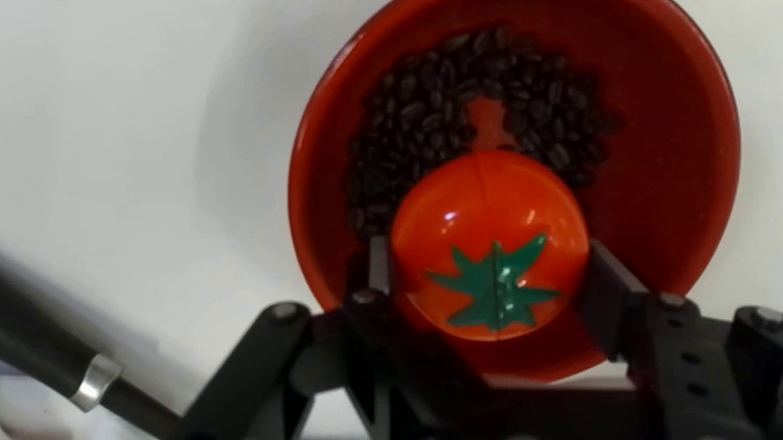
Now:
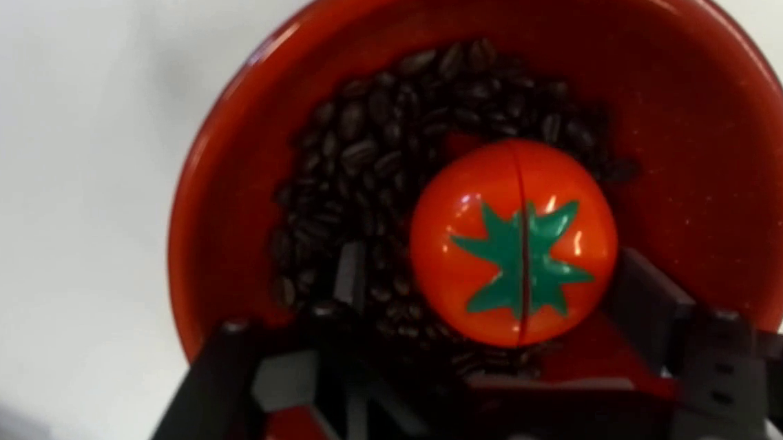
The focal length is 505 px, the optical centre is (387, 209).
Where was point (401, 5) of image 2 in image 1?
[452, 0]
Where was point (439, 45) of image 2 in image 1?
[472, 29]
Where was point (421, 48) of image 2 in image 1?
[459, 31]
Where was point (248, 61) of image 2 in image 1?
[355, 38]
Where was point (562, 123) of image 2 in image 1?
[563, 88]
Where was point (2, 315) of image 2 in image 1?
[127, 248]
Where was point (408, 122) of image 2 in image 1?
[446, 90]
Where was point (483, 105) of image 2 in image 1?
[504, 75]
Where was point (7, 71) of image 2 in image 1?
[146, 55]
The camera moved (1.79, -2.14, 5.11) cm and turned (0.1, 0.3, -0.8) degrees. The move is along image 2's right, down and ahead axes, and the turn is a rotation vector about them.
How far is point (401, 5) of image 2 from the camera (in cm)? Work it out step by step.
Match in image 1: (452, 0)
Lens distortion: small
Corrected for the turn = (452, 0) rotated by (-0.1, -0.3, 0.8) degrees = (452, 2)
Disparity in x = 452 - 401 = 51 px
Pixels from centre = 452 - 387 = 65 px
Depth = (focal length * move right - pixels from centre * move ahead) / disparity = (505 * 1.79 - 65 * 5.11) / 51 = (903.95 - 332.15) / 51 = 571.8 / 51 = 11.2 cm
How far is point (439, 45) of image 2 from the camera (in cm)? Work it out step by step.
Match in image 1: (472, 29)
Lens distortion: small
Corrected for the turn = (472, 29) rotated by (-0.1, -0.3, 0.8) degrees = (472, 31)
Disparity in x = 472 - 439 = 33 px
Pixels from centre = 472 - 387 = 85 px
Depth = (focal length * move right - pixels from centre * move ahead) / disparity = (505 * 1.79 - 85 * 5.11) / 33 = (903.95 - 434.35) / 33 = 469.6 / 33 = 14.2 cm
